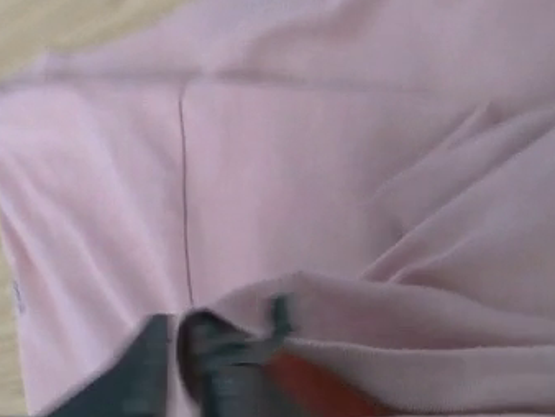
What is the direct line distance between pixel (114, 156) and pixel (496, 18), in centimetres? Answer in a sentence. The actual distance between pixel (114, 156) and pixel (496, 18) is close to 13.4 cm.
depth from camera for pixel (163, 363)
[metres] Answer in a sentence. Measured from the camera, pixel (163, 363) is 0.111 m away.
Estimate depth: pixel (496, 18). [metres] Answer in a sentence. The z-distance from the camera to pixel (496, 18) is 0.193 m.
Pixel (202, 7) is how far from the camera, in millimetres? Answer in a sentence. The distance from the camera to pixel (202, 7) is 240 mm.
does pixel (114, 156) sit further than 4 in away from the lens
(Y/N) Y
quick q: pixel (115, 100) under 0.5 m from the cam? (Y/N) Y
